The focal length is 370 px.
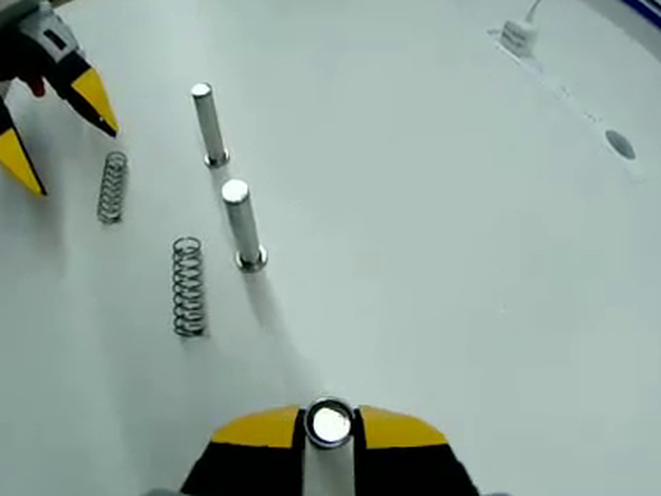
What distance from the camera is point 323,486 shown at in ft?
0.455

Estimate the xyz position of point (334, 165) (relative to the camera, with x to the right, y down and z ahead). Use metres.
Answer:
(0.002, -0.053, 0.234)

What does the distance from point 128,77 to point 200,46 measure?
0.260 feet

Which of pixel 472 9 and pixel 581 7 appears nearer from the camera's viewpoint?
pixel 472 9

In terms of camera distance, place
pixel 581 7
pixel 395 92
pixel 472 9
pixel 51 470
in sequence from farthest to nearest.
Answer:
pixel 581 7 > pixel 472 9 > pixel 395 92 > pixel 51 470

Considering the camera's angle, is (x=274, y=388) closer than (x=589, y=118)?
Yes

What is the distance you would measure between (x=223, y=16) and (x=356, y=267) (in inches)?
13.63

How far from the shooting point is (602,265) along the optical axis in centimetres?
20.6

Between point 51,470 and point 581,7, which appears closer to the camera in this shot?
point 51,470

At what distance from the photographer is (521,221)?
0.721ft

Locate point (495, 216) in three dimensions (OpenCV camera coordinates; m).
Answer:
(0.106, -0.020, 0.221)

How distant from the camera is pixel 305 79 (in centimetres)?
28.5

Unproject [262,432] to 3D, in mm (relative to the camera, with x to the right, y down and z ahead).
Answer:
(-17, 46, 84)

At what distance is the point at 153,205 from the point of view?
21.0 centimetres

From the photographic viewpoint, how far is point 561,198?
9.23 inches

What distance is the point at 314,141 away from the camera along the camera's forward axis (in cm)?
24.5

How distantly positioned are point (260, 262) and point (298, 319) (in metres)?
0.037

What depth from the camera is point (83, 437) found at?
13.6 centimetres

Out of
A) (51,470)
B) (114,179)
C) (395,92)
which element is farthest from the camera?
(395,92)

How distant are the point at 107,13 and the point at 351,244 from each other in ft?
1.660

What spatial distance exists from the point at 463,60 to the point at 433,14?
117mm

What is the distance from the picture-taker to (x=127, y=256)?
0.191 meters

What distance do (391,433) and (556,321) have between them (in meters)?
0.152
